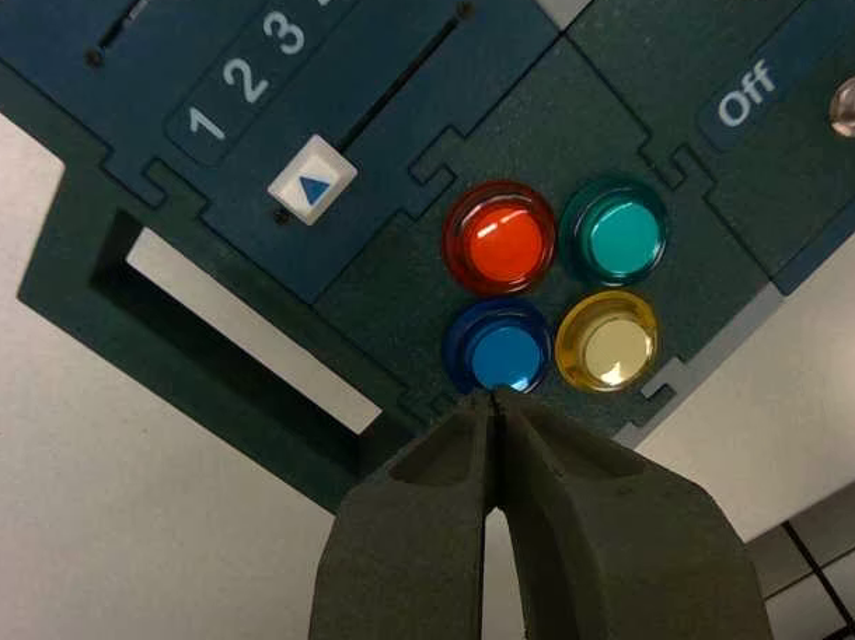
**I'd like to know the distance between the small round glossy blue button seen at x=498, y=349 and the yellow round button seen at x=609, y=341. Measure in meters. Use a full sentence.**
In the real scene, the small round glossy blue button seen at x=498, y=349 and the yellow round button seen at x=609, y=341 are separated by 0.033 m, point to point.

**Confirm or deny: the yellow round button seen at x=609, y=341 is wider than 0.02 m. Answer yes or no.**
Yes

**Where along the depth axis is the small round glossy blue button seen at x=498, y=349, counting from the camera, in meters? Use a full sentence.**
Along the camera's viewing axis, the small round glossy blue button seen at x=498, y=349 is 0.172 m out.

